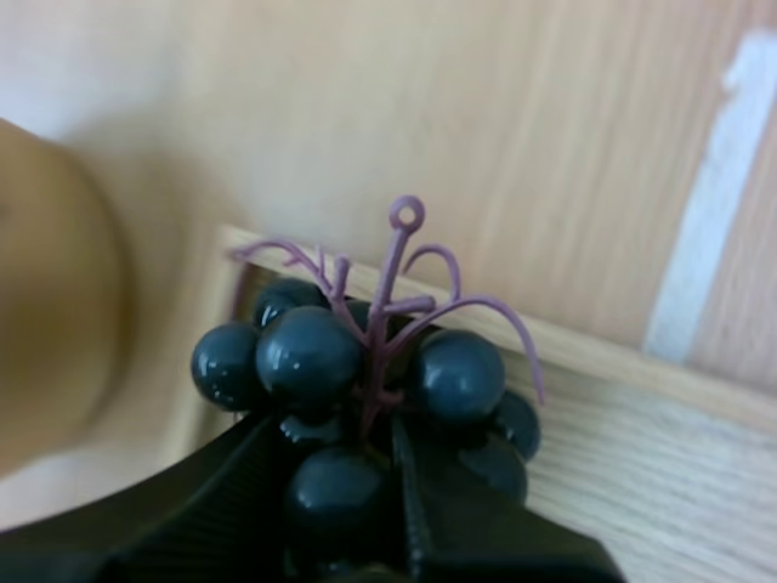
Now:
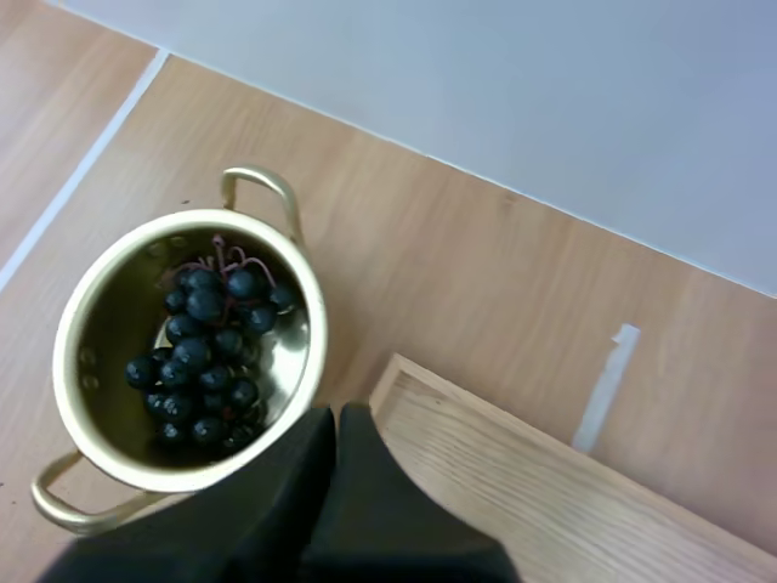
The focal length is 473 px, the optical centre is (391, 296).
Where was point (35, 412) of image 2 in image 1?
out of view
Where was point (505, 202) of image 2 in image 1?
out of view
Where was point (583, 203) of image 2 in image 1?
out of view
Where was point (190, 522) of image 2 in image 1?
on the gripper
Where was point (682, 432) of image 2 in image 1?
out of view
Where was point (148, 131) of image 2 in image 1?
out of view
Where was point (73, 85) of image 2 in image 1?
out of view
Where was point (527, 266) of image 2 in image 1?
out of view
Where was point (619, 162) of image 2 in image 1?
out of view
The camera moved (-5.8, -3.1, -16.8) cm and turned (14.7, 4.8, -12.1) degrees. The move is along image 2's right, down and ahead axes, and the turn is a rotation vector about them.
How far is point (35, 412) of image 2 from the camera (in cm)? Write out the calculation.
Same point in image 1: out of view, so can't triangulate
Depth by eye ≈ 34.4 cm
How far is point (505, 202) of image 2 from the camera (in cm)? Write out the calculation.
Same point in image 1: out of view, so can't triangulate
Depth by eye ≈ 34.7 cm
